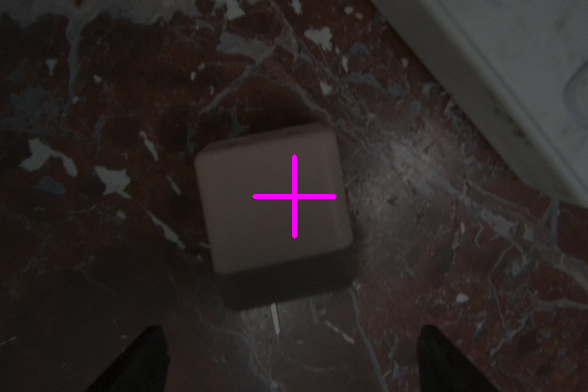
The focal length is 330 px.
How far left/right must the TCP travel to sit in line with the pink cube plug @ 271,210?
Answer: 0.005m to the left
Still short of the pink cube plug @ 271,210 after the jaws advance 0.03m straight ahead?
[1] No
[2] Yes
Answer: 1
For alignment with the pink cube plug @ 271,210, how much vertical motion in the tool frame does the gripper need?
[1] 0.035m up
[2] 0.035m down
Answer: 1
